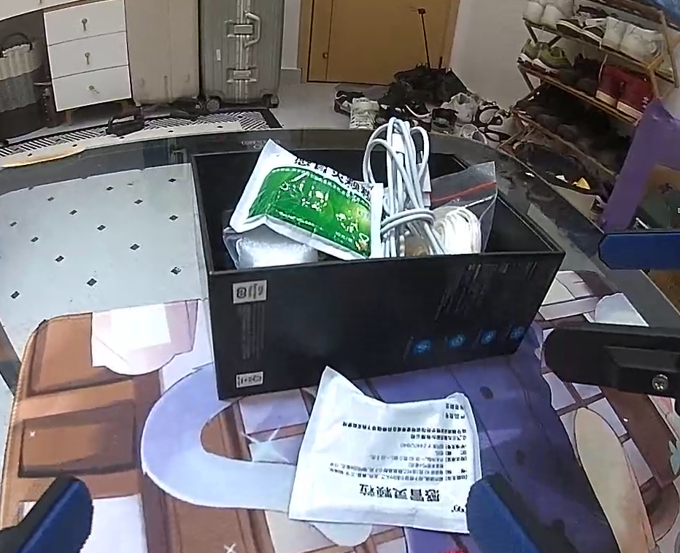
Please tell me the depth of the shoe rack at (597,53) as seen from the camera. around 53.8 inches
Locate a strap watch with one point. This photo doesn't show any strap watch.
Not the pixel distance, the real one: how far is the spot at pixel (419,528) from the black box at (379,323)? around 3.5 inches
